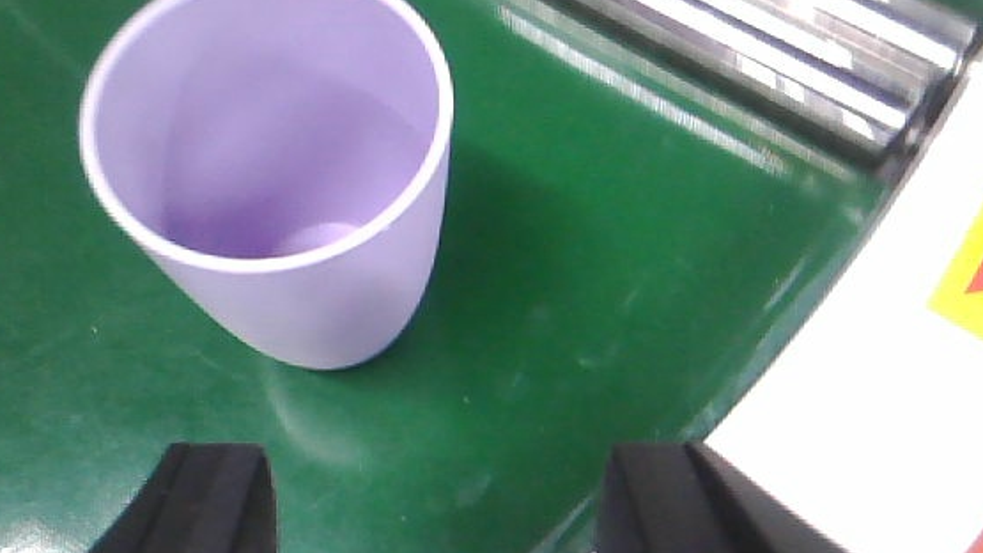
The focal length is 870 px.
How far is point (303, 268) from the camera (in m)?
0.170
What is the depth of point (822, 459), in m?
0.209
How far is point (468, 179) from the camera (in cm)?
29.2
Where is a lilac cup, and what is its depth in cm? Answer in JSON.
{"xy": [266, 114], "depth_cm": 23.3}
